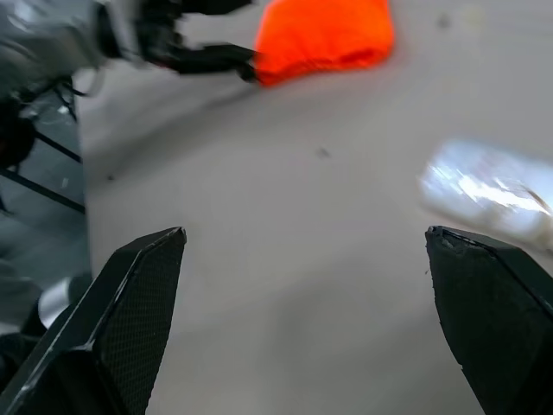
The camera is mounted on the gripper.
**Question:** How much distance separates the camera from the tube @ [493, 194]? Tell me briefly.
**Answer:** That's 0.159 m.

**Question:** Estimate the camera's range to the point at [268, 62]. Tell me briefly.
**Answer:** About 0.327 m from the camera.

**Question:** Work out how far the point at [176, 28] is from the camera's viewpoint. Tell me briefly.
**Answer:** Roughly 0.308 m.

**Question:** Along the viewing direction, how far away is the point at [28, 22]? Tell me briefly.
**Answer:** I'd estimate 0.285 m.

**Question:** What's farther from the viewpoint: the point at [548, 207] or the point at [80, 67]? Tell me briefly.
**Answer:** The point at [80, 67] lies farther out.

